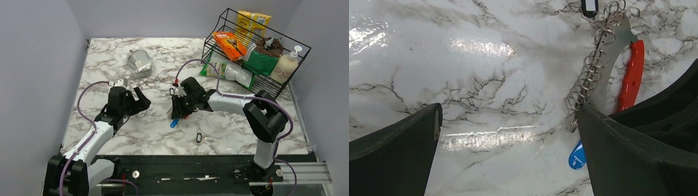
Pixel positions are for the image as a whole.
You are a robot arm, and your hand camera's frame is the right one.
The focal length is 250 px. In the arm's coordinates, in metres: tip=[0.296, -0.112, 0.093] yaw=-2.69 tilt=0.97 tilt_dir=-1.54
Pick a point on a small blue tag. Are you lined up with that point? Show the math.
Small blue tag: pixel (575, 156)
Spot straight below the gripper: (465, 98)
Offset right in the picture: about 0.127 m
Offset up in the picture: about -0.074 m
Picture right, in the arm's axes = (cos(yaw), sin(yaw)) = (cos(-2.69), sin(-2.69)) = (-0.900, -0.436)
Picture up, in the arm's axes = (-sin(yaw), cos(yaw)) = (0.436, -0.900)
Move = offset right * picture right + offset up * picture up = 0.127 * (-0.900, -0.436) + (-0.074) * (0.436, -0.900) = (-0.147, 0.011) m
Target = tip + move = (0.296, -0.112) + (-0.147, 0.011) = (0.149, -0.101) m
Distance to move = sqrt((-0.147)^2 + 0.011^2) = 0.147 m
Lined up (within 0.02 m)? 0.147 >= 0.02, so no
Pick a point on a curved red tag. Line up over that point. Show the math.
Curved red tag: pixel (631, 75)
Spot straight below the gripper: (465, 98)
Offset right in the picture: about 0.214 m
Offset up in the picture: about 0.017 m
Picture right, in the arm's axes = (cos(yaw), sin(yaw)) = (cos(-2.69), sin(-2.69)) = (-0.900, -0.436)
Picture up, in the arm's axes = (-sin(yaw), cos(yaw)) = (0.436, -0.900)
Move = offset right * picture right + offset up * picture up = 0.214 * (-0.900, -0.436) + 0.017 * (0.436, -0.900) = (-0.185, -0.109) m
Target = tip + move = (0.296, -0.112) + (-0.185, -0.109) = (0.111, -0.221) m
Distance to move = sqrt((-0.185)^2 + (-0.109)^2) = 0.215 m
Lined up already (within 0.02 m)? 0.215 >= 0.02, so no
